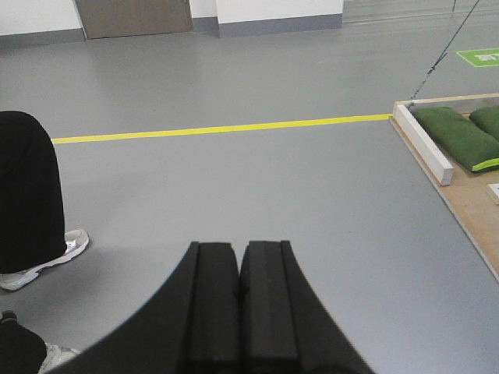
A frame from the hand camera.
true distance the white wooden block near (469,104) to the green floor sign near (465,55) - 80.8 cm
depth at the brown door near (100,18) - 324.6 cm
